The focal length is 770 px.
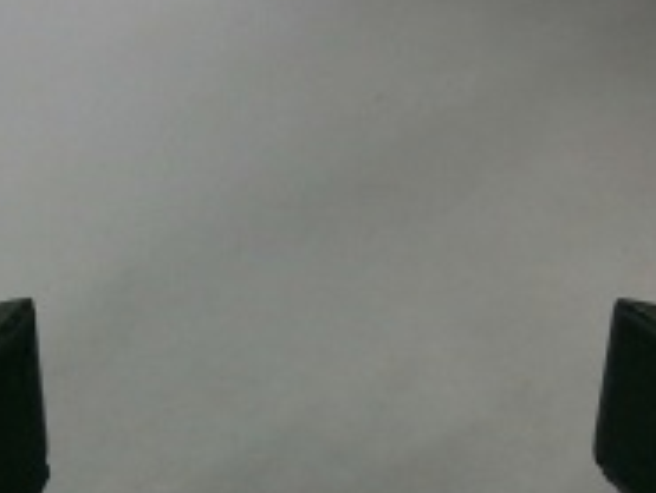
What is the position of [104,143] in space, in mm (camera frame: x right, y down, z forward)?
(-51, -23, 173)

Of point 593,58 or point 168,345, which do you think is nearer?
point 168,345

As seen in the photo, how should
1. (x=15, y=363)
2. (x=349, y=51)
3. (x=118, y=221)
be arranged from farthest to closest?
(x=349, y=51) > (x=118, y=221) > (x=15, y=363)

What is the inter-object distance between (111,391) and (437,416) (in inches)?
2.37

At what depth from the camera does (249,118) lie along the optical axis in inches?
6.88

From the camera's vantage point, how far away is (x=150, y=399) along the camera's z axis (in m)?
0.140

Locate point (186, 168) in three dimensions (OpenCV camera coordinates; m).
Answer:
(-0.031, -0.017, 0.168)

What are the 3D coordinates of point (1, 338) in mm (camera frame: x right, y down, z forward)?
(-37, 11, 85)

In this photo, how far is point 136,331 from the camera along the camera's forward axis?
147mm

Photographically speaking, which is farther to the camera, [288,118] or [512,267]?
[288,118]

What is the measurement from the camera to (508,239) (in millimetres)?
155

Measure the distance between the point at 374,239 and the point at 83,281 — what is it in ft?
0.196

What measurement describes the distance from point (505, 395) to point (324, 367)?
3.3 cm

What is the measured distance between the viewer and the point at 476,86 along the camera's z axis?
0.177 meters

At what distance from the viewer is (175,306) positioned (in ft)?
0.492

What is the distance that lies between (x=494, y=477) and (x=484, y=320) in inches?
1.16

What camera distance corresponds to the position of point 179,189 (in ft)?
0.542

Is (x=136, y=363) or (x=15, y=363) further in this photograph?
(x=136, y=363)

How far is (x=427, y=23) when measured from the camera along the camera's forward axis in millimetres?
188

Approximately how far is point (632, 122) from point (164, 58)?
107mm

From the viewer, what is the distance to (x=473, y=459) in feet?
0.433

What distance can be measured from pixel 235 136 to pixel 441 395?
7.4cm

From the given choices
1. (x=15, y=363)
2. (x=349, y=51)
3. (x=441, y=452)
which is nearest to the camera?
(x=15, y=363)
